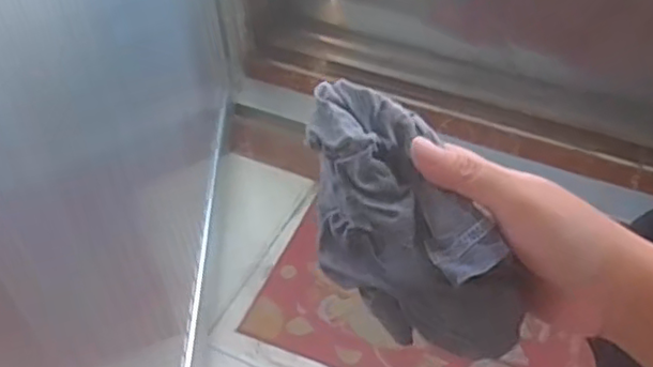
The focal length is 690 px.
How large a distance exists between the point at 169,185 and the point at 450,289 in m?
0.568

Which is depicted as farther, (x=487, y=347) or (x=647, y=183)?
(x=647, y=183)

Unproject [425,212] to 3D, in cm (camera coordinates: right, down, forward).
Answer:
(5.0, 1.4, 35.2)

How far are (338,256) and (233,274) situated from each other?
700mm

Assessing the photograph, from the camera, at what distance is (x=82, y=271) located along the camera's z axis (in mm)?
542

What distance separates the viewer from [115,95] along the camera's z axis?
64.8 cm

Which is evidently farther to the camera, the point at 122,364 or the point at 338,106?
the point at 122,364

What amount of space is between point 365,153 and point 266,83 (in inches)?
39.76

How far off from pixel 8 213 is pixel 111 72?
25.7cm

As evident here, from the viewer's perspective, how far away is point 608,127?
4.116 ft

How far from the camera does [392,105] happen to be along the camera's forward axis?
0.360 metres

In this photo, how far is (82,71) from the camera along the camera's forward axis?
1.897 ft

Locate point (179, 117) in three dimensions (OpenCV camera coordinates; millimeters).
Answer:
(-200, -90, 938)

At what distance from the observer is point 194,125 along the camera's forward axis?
3.314 feet

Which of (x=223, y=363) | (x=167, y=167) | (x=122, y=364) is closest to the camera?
(x=122, y=364)

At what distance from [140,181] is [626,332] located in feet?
1.708

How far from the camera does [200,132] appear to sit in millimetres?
1045

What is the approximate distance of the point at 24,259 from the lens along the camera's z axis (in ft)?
1.460

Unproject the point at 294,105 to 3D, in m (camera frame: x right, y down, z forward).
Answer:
(-0.060, -0.147, 1.303)

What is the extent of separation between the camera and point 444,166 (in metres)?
0.340

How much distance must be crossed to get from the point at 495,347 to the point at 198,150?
2.422 feet

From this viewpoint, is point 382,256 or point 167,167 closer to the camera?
point 382,256

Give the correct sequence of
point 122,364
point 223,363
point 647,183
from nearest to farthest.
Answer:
point 122,364, point 223,363, point 647,183
